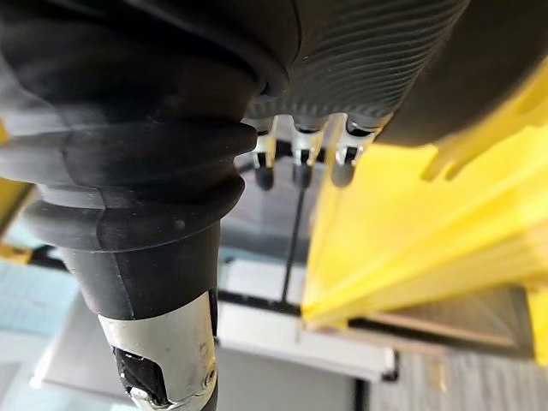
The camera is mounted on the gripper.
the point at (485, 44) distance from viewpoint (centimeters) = 11.4
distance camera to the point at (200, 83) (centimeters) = 4.7
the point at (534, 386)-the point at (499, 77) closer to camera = point at (499, 77)
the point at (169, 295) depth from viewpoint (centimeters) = 6.7
